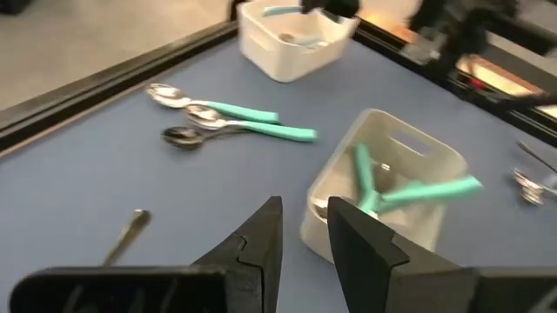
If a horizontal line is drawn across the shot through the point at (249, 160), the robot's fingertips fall below it.
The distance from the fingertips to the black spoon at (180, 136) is 11.8 inches.
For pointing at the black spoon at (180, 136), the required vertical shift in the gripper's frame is down.
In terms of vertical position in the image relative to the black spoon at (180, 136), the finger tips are further down.
